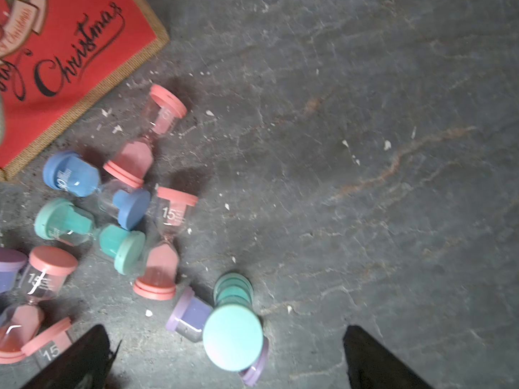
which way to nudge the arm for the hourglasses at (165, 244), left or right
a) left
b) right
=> a
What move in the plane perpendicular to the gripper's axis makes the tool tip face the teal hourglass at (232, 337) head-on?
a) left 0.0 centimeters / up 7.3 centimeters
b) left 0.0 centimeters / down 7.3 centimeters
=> b
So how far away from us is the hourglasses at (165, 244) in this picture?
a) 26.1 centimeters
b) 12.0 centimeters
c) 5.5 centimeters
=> a
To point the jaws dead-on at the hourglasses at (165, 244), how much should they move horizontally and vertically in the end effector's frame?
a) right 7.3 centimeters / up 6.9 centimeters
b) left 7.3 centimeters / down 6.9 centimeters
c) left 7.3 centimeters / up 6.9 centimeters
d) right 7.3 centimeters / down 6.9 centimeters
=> b
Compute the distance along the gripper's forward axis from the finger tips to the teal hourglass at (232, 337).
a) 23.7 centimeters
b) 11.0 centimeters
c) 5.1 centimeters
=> c
